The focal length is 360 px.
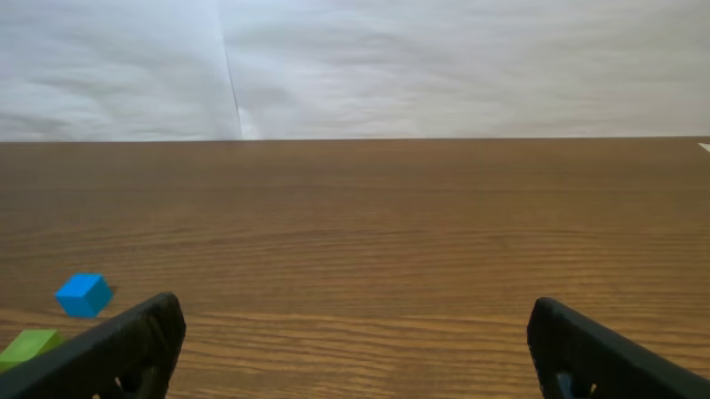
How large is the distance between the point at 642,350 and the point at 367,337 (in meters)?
0.24

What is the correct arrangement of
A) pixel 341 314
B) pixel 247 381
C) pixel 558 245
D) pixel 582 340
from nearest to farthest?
1. pixel 582 340
2. pixel 247 381
3. pixel 341 314
4. pixel 558 245

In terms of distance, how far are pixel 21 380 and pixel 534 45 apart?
2.084 feet

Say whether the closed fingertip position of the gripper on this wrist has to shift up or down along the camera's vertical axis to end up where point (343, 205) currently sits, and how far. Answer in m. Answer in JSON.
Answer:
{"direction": "up", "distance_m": 0.028}

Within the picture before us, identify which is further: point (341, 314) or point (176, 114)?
point (176, 114)

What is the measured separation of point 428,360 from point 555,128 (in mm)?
501

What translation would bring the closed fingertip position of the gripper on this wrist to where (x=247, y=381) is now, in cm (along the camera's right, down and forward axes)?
(-7.7, 9.9, 16.2)

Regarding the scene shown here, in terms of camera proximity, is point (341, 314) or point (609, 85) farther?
point (609, 85)

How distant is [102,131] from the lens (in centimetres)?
65.8

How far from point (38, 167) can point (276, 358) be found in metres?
0.56

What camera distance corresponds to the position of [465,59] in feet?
1.82

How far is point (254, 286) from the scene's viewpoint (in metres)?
0.34

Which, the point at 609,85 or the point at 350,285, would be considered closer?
the point at 350,285

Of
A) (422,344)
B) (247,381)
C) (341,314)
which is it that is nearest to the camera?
(247,381)

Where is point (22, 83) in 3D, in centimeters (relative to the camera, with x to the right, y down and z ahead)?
(-56.2, -20.4, 61.5)

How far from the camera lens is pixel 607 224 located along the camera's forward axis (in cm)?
41.0

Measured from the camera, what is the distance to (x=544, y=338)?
90 mm

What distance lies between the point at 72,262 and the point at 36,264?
1.46 inches

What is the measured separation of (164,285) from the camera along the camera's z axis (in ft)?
1.15

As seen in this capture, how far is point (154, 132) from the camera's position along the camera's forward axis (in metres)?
0.65

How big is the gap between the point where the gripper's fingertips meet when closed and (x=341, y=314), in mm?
226

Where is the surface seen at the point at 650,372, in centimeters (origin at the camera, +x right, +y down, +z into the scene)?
(5.2, 2.9, 6.3)

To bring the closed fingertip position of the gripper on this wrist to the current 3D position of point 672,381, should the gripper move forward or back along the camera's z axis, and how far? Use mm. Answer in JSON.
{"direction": "back", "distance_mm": 39}

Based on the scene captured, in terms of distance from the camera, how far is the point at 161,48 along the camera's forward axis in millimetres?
571

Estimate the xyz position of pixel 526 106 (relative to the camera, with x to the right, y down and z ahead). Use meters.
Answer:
(0.283, -0.158, 0.591)

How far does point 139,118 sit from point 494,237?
615 millimetres

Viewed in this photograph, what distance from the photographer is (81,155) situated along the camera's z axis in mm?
612
